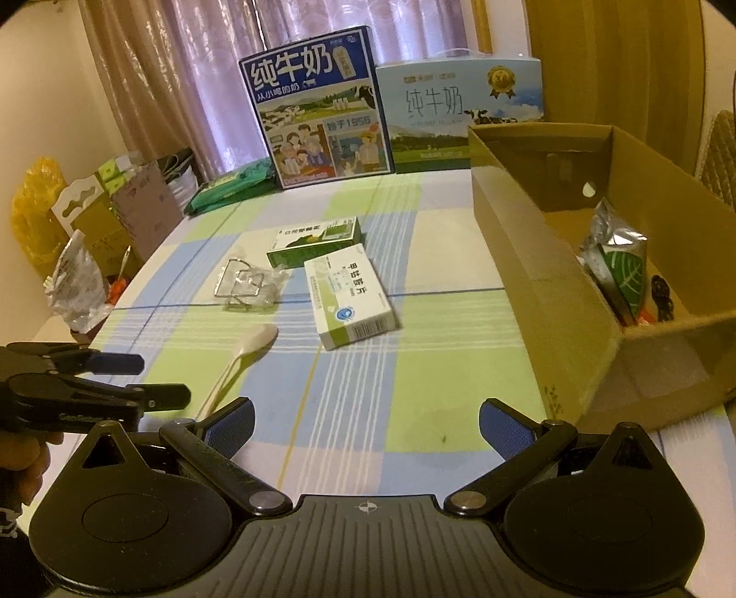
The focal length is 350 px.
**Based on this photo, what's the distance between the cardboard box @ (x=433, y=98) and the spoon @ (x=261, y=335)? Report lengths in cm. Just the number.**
44.6

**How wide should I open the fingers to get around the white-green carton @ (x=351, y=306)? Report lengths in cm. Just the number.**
7.0

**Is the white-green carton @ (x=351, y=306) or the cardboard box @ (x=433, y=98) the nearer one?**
white-green carton

